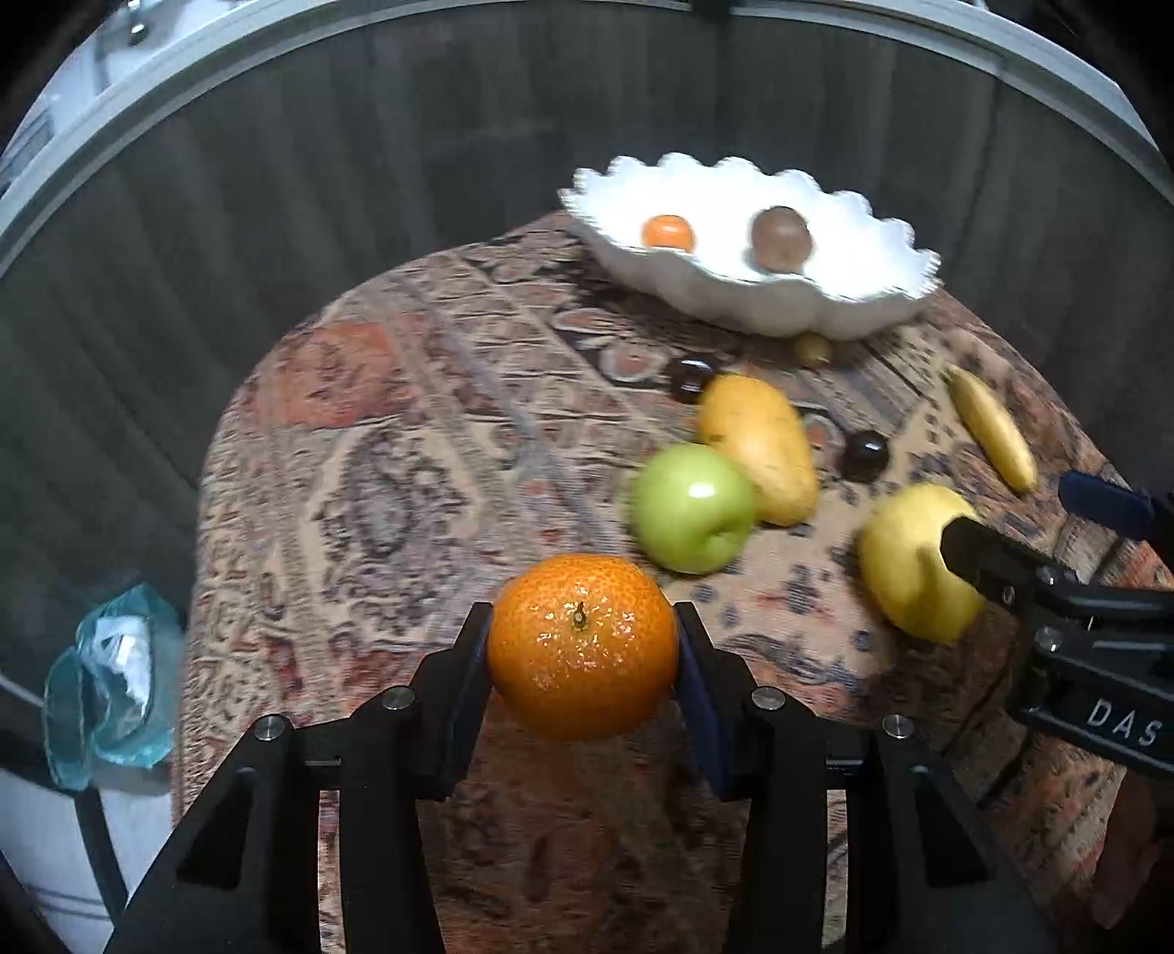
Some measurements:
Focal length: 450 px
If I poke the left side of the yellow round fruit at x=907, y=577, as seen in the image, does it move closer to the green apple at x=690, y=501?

no

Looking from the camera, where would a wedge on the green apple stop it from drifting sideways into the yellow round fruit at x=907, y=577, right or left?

right

